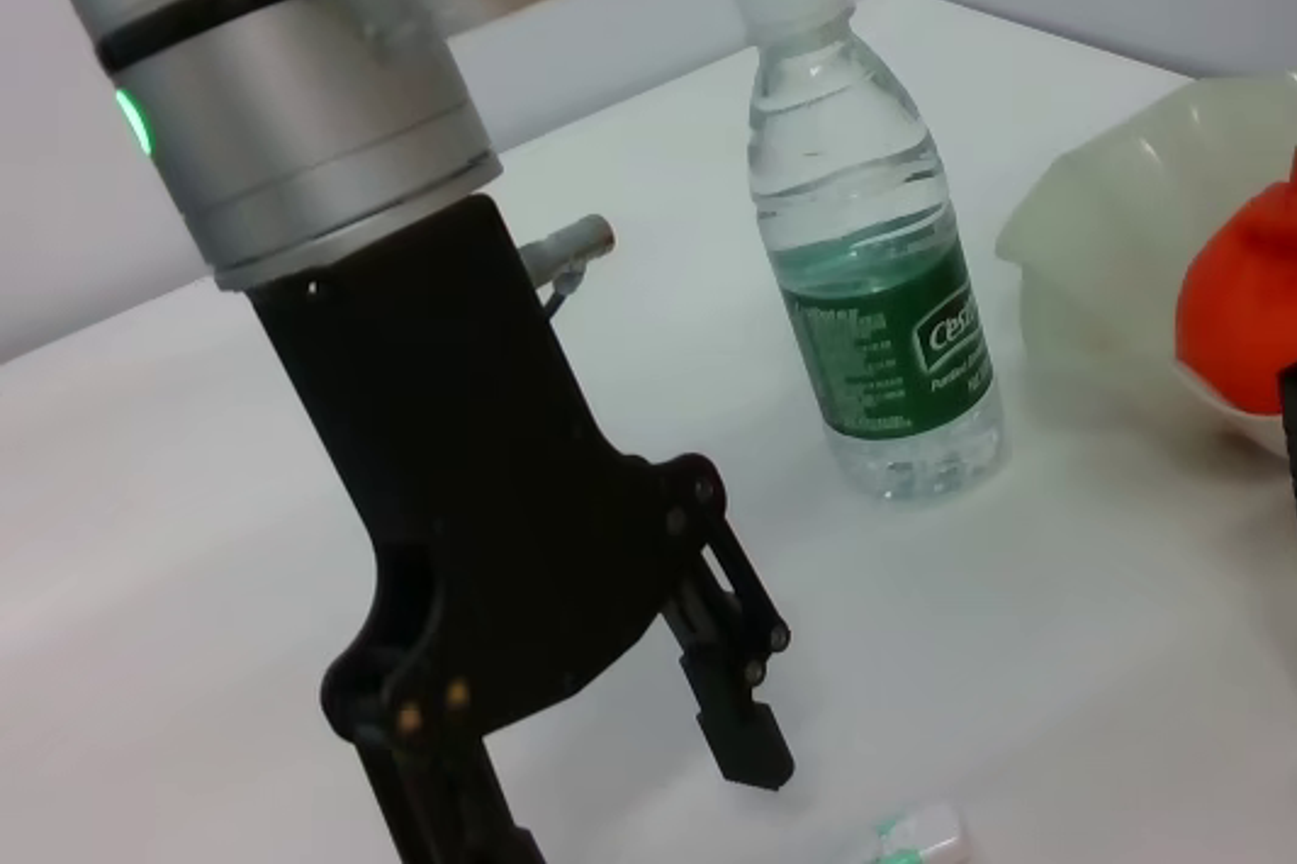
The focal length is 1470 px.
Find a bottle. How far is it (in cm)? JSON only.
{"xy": [857, 220], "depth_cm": 43.2}
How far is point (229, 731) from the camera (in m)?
0.477
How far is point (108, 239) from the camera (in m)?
0.831
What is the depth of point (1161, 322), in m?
0.512
